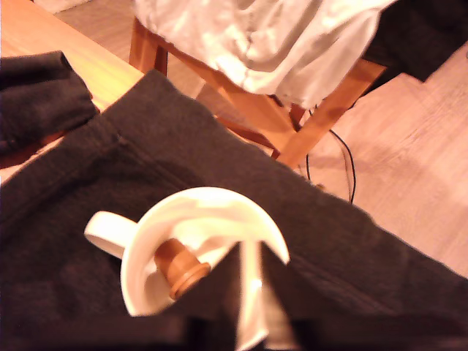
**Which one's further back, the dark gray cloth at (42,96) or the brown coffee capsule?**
The dark gray cloth.

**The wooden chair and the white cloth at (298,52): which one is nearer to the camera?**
The white cloth.

